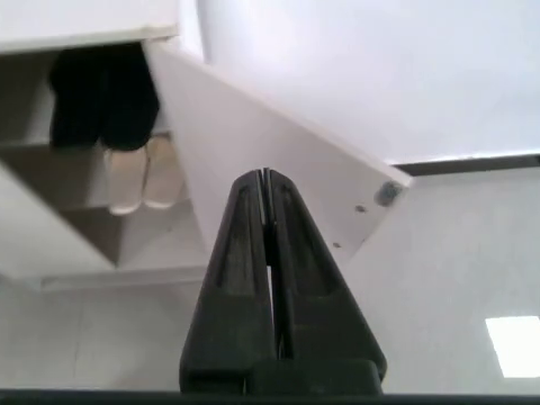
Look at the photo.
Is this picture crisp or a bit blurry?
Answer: A bit blurry
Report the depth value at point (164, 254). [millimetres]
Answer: 1042 millimeters
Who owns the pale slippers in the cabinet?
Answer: The photo can't tell me who owns them.
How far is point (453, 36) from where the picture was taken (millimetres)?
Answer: 783 millimeters
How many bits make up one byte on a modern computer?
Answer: Eight bits
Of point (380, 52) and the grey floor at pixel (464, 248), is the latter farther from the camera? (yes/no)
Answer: yes
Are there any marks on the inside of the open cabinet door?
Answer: Yes, there are a few small dark spots near its outer edge.
